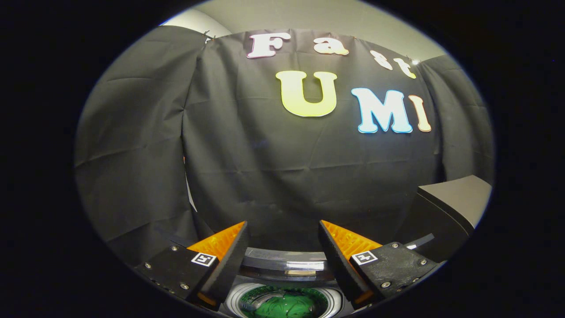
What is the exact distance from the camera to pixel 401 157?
25.13 inches

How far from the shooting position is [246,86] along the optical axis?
592 millimetres

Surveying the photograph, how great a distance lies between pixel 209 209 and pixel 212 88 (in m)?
0.68

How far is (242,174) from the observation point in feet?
2.09

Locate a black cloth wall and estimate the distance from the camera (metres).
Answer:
[283, 176], 0.666 metres

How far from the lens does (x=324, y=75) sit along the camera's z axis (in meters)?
0.62

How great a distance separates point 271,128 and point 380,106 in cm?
61.6

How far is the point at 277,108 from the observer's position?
63.8cm

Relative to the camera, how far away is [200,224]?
1.896 feet

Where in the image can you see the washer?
(285, 264)

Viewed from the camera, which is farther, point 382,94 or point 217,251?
point 382,94

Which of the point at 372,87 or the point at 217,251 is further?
the point at 372,87

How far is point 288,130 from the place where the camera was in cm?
65.4

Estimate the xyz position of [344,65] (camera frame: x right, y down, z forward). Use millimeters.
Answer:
(338, -674, 602)

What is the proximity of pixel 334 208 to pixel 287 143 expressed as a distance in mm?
455

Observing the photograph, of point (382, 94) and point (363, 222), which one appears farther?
point (363, 222)

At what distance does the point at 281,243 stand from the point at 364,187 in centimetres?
58.6

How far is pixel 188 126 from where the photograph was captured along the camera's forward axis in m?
0.53

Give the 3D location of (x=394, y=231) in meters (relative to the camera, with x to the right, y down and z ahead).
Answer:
(0.770, 0.548, 0.707)
